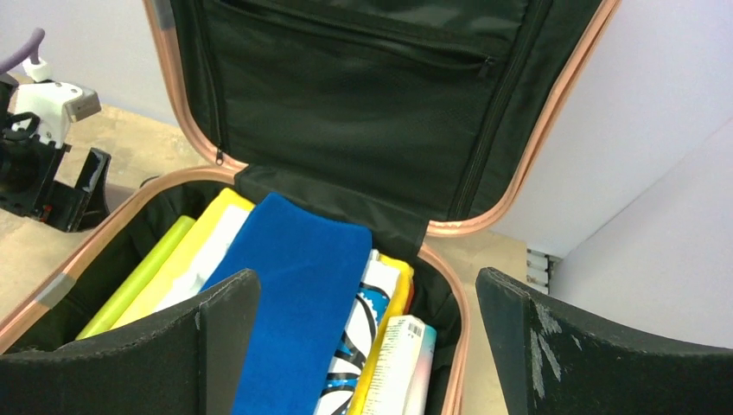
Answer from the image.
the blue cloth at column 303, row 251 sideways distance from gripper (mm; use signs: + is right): -74
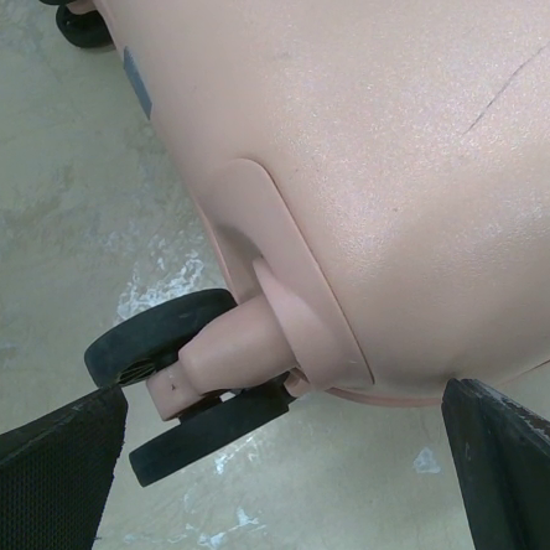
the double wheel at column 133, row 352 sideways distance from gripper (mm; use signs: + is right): -42
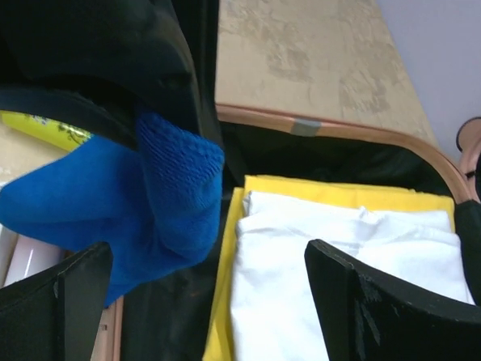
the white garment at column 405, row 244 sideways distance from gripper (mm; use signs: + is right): +205
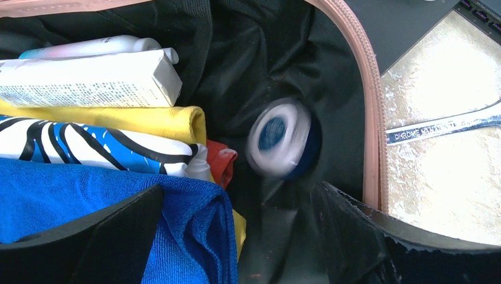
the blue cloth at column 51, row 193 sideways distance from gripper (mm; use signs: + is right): -141
